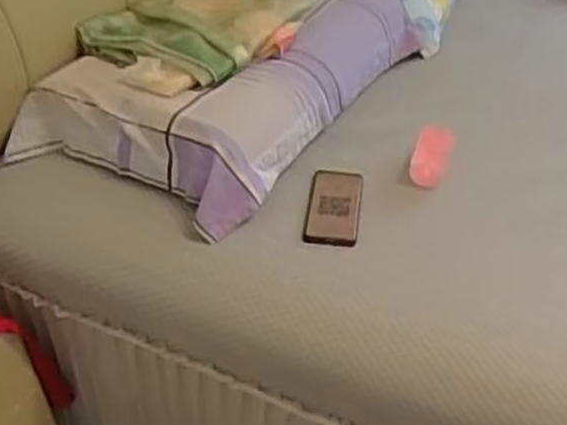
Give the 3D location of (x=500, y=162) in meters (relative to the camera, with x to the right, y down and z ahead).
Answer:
(0.347, -0.081, 1.190)

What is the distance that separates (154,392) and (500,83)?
2.638 ft

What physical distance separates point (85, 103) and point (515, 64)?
0.786m

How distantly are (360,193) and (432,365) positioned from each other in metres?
0.317

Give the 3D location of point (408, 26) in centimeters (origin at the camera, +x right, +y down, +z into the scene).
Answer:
(25.4, -37.3, 153.1)

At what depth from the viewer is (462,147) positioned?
1210 millimetres

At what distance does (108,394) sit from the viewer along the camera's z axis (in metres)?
1.191

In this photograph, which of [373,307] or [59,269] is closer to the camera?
[373,307]

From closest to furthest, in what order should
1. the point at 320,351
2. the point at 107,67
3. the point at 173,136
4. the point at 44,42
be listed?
1. the point at 320,351
2. the point at 173,136
3. the point at 107,67
4. the point at 44,42

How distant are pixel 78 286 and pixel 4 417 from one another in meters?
0.217

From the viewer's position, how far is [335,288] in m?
1.017

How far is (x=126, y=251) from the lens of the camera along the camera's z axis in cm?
110.3

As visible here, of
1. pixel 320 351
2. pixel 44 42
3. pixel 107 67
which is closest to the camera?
pixel 320 351

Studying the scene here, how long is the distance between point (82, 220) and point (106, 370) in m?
0.219

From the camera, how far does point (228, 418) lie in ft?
3.672

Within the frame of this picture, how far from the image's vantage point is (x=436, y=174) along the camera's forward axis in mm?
1163

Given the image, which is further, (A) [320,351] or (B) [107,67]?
(B) [107,67]

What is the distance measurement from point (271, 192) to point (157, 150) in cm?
16.9

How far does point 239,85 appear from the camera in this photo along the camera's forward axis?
1.193 metres

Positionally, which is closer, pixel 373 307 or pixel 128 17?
pixel 373 307

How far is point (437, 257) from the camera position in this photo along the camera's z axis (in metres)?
1.050

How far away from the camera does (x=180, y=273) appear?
105.9 cm

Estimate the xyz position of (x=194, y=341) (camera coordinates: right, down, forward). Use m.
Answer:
(-0.113, 0.169, 1.025)
